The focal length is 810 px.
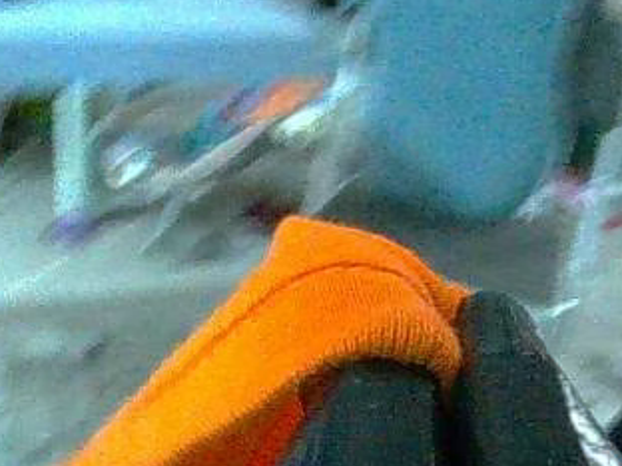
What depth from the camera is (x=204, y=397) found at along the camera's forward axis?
0.084 meters

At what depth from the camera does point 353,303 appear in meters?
0.077

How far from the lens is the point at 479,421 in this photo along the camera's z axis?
6.7cm

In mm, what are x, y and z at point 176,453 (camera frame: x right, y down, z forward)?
(-15, 24, 87)

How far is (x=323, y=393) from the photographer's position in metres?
0.070

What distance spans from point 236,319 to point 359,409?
0.028 meters

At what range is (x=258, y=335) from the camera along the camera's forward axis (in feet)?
0.270

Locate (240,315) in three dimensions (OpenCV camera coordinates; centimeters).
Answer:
(-0.8, 0.9, 9.0)

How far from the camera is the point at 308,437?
0.065m

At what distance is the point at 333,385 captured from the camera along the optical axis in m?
0.070

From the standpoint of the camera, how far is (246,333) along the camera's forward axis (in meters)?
0.085
